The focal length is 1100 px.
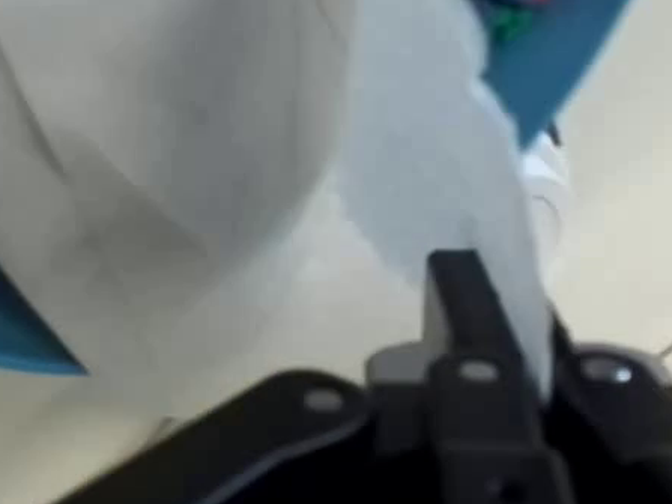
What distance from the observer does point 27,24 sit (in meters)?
0.153

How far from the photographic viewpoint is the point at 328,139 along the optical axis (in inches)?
8.14

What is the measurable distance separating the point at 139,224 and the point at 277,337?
0.054 m

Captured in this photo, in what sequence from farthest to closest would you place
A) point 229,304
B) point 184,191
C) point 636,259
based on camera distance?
1. point 636,259
2. point 229,304
3. point 184,191

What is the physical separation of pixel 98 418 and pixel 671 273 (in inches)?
10.86

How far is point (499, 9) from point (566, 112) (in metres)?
0.146

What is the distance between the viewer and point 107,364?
0.672 ft

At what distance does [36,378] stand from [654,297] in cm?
29.7

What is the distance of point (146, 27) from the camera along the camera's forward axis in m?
0.167

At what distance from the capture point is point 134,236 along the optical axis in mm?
189

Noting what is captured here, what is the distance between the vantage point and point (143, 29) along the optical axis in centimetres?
16.7

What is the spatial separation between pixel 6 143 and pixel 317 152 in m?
0.065

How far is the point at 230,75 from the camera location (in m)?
0.184

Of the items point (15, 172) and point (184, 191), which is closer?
point (15, 172)

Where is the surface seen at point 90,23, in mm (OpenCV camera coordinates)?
(-36, -34, 160)

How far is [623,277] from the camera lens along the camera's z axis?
46.8cm

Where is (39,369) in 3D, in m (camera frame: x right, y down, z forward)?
(-0.053, 0.021, 0.196)

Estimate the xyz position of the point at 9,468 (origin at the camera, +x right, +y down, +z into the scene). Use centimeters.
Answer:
(-9.4, 6.2, 31.3)

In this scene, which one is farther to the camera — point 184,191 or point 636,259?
point 636,259

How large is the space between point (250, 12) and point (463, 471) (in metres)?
0.102

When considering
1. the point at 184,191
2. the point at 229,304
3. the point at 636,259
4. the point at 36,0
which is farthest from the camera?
the point at 636,259

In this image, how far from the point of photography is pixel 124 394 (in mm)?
214

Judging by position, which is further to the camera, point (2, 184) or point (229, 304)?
point (229, 304)
